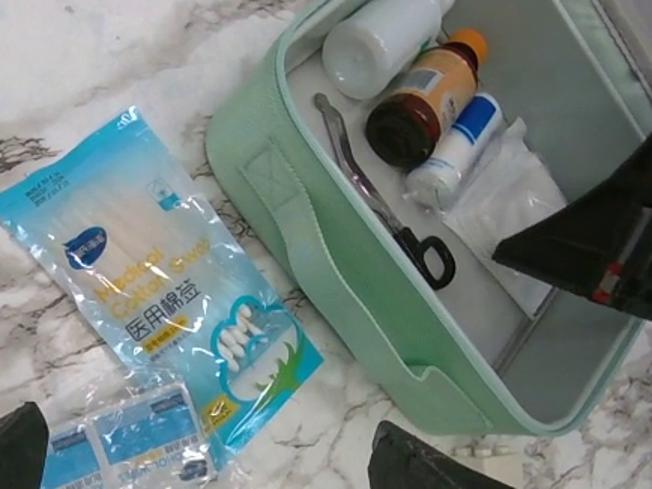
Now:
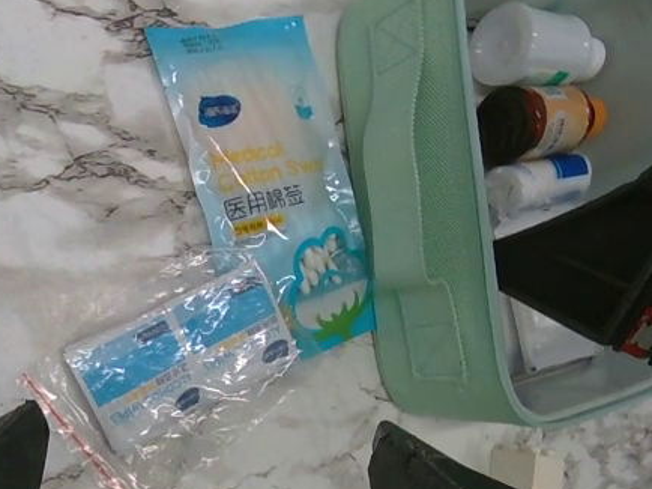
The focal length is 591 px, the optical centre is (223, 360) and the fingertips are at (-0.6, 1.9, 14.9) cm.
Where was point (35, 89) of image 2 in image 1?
out of view
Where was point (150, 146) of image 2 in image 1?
out of view
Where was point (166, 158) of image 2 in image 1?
[4, 286]
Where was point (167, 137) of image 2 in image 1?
[1, 264]
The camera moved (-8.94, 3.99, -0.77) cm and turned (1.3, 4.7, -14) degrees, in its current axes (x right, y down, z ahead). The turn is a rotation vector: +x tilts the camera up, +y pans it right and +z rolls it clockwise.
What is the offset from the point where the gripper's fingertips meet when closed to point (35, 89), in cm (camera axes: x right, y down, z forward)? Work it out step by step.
In image 1: out of view, so can't triangulate
Depth by eye ≈ 25.1 cm
Right of the camera = (x − centre x) × depth ÷ focal length = (35 − 223) × 25.1 ÷ 591 = -8.0 cm
Down from the camera = (y − centre y) × depth ÷ focal length = (89 − 360) × 25.1 ÷ 591 = -11.5 cm
Offset = (right, down, depth) − fingertips = (-8.0, -11.5, 25.1) − (-0.6, 1.9, 14.9) = (-7.4, -13.4, 10.2) cm
If I closed now, would that point be between the fingertips? no
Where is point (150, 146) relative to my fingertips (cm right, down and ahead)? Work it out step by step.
In image 1: out of view, so can't triangulate
Depth by eye ≈ 27.7 cm
Right of the camera = (x − centre x) × depth ÷ focal length = (150 − 223) × 27.7 ÷ 591 = -3.4 cm
Down from the camera = (y − centre y) × depth ÷ focal length = (146 − 360) × 27.7 ÷ 591 = -10.0 cm
Offset = (right, down, depth) − fingertips = (-3.4, -10.0, 27.7) − (-0.6, 1.9, 14.9) = (-2.8, -11.9, 12.8) cm
If I closed now, would that point be between the fingertips? no
